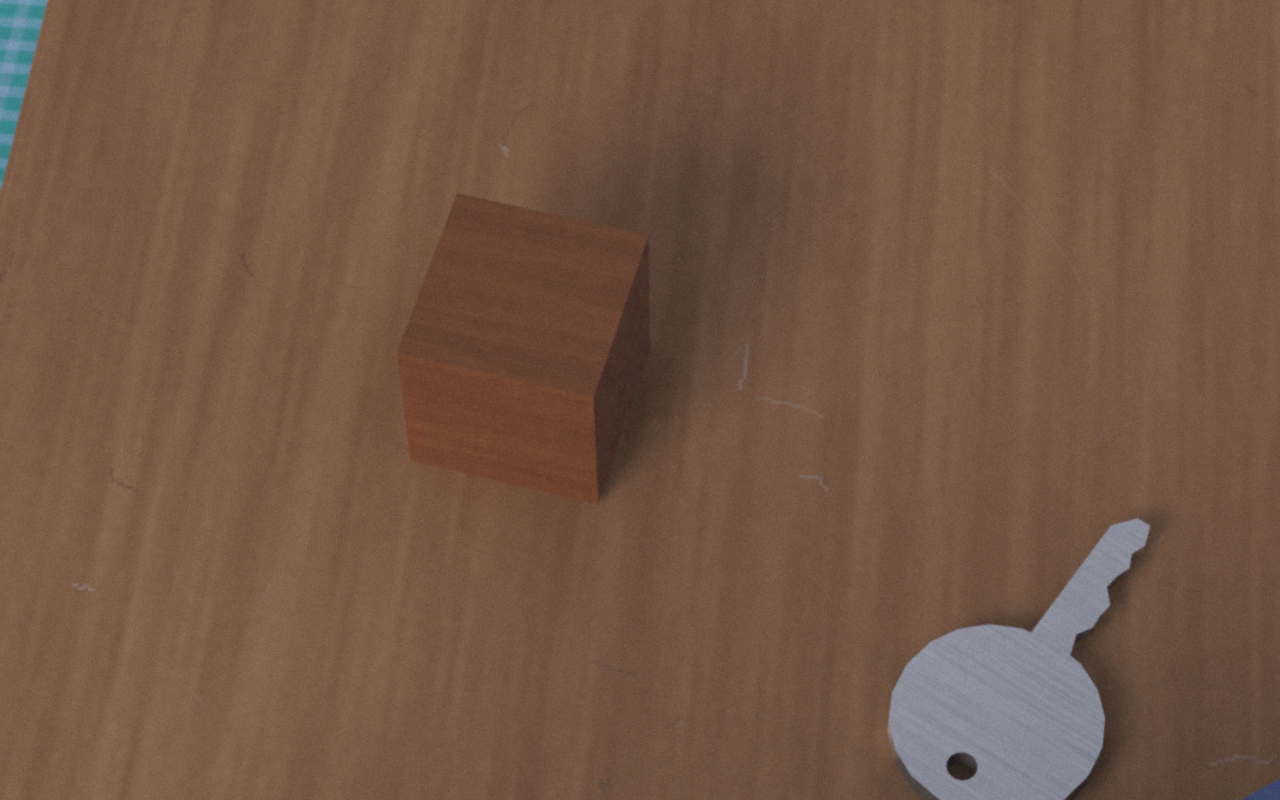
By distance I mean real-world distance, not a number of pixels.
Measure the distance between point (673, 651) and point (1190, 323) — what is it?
8.9 cm

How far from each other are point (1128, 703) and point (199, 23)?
0.173 metres

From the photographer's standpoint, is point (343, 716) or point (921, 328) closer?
point (343, 716)

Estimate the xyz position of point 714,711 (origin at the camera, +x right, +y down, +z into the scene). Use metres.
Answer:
(0.010, 0.041, 0.432)

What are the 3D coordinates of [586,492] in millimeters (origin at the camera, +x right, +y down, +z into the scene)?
(-7, 12, 447)

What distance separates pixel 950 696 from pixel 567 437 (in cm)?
6.0

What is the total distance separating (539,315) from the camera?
43.4 cm

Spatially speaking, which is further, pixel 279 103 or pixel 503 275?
pixel 279 103

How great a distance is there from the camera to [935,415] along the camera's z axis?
456 millimetres

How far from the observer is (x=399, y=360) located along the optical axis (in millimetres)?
432

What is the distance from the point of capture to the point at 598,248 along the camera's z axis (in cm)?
43.9

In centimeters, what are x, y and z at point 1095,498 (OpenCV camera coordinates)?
(6.2, 1.3, 44.9)

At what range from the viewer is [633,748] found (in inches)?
16.89

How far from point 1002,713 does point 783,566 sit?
0.037 metres

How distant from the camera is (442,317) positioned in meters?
0.434

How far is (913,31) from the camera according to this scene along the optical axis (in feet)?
1.617

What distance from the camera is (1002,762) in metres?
0.424

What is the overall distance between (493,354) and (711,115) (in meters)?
0.071

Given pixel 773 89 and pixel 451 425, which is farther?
pixel 773 89

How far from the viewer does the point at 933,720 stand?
1.401 feet
